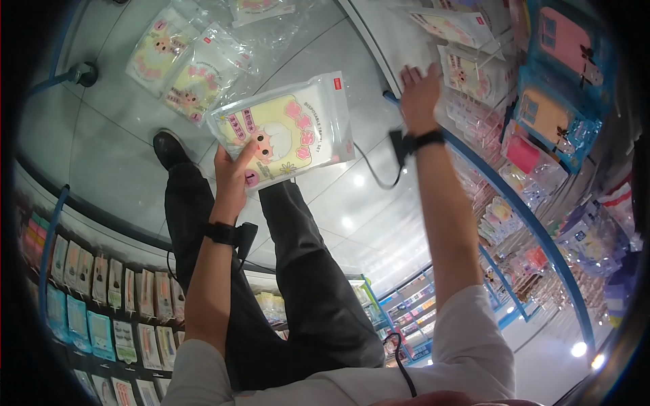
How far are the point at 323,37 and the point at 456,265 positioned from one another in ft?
2.356

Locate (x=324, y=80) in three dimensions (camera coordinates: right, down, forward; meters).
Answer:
(-0.014, -0.194, 0.333)

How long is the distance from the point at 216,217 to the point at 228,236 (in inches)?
1.59

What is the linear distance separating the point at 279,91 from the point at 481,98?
2.076ft

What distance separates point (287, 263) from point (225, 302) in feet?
0.666

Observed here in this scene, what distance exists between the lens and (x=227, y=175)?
0.328 m

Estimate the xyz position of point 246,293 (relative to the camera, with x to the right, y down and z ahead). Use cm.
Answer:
(-21.6, 26.2, 44.7)

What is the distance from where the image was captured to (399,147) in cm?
34.9

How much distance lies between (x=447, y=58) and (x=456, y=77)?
3.04 inches

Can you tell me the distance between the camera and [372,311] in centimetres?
250.8

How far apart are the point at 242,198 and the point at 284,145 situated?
126mm

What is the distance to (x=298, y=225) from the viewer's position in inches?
19.70

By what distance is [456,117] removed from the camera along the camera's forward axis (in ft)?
2.120

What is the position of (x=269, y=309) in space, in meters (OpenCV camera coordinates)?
(-0.419, 0.796, 1.176)

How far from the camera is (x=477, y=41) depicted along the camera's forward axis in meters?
0.303

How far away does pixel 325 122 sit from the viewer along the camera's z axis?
37.2 centimetres

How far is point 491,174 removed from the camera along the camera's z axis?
0.471 metres

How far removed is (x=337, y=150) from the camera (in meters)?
0.411
